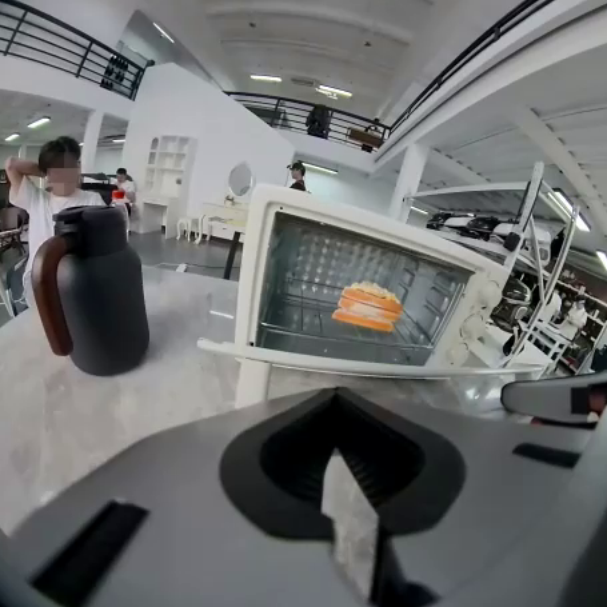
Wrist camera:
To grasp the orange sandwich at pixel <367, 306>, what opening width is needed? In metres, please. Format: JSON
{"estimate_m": 0.08}

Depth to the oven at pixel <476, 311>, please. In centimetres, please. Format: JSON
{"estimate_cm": 30}

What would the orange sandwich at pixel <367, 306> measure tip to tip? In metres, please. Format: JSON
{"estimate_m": 0.11}

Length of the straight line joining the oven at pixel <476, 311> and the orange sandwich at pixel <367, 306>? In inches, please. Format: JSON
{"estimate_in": 8}

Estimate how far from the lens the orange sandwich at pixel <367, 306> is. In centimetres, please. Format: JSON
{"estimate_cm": 33}

